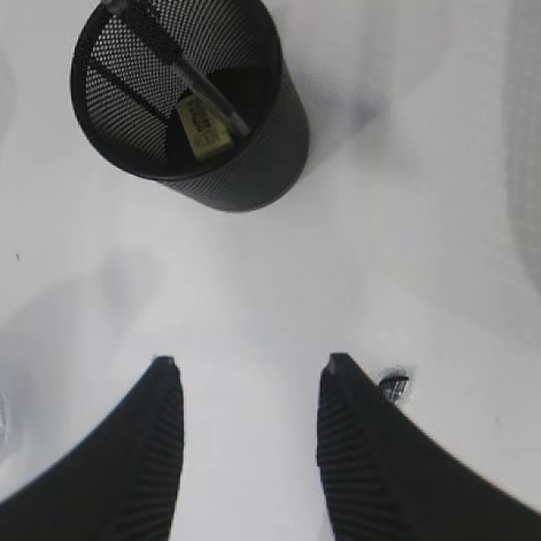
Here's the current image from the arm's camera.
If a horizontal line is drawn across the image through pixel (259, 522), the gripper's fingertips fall above it.
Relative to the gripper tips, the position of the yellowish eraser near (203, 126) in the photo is higher.
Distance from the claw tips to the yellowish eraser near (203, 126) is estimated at 20 cm.
